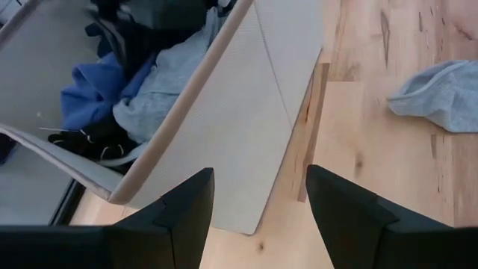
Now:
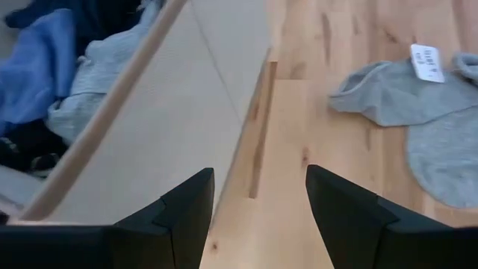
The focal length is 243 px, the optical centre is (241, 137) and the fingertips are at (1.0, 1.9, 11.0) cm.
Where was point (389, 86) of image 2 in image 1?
[463, 88]
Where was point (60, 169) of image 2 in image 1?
[139, 163]
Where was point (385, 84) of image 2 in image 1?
[458, 86]
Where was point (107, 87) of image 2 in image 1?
[171, 88]
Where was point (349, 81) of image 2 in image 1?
[412, 82]
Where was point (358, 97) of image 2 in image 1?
[423, 100]
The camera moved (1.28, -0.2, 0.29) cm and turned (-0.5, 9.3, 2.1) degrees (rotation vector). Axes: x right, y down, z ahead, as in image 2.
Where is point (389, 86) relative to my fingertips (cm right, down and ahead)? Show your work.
In image 1: (463, 88)
Lens distortion: small
Without the rotation = (463, 88) rotated by (0.5, -9.3, -2.1) degrees = (398, 85)
Disparity in x = 398 - 389 = 9 px, too small to triangulate
Estimated depth ≈ 28.4 cm
Right of the camera ≈ 17.6 cm
Down from the camera ≈ -6.0 cm
From the fingertips = (right, down, depth) - fingertips = (17.6, -6.0, 28.4) - (1.0, 1.9, 11.0) = (16.6, -7.9, 17.4) cm
Would closing now pinch that exact spot? no
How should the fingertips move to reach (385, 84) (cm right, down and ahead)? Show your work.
In image 1: (458, 86)
Lens distortion: small
Without the rotation = (458, 86) rotated by (0.5, -9.3, -2.1) degrees = (394, 83)
Disparity in x = 394 - 385 = 9 px, too small to triangulate
Estimated depth ≈ 28.5 cm
Right of the camera ≈ 17.2 cm
Down from the camera ≈ -6.2 cm
From the fingertips = (right, down, depth) - fingertips = (17.2, -6.2, 28.5) - (1.0, 1.9, 11.0) = (16.2, -8.1, 17.5) cm
Would closing now pinch that exact spot? no
